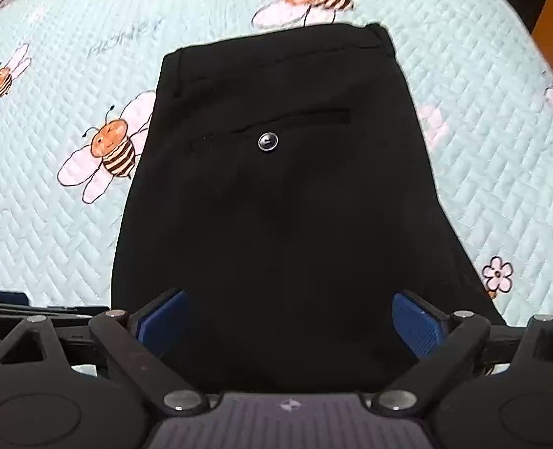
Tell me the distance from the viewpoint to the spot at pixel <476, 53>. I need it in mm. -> Estimated at 335 mm.
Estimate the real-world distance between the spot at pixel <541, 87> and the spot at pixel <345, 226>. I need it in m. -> I'd say 0.301 m.
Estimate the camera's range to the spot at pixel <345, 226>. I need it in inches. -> About 9.1 in from the camera.
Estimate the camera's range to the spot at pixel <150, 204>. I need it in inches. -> Approximately 10.3 in.
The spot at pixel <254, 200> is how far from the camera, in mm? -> The camera is 245 mm from the spot at pixel <254, 200>.
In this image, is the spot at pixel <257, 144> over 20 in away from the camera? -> No
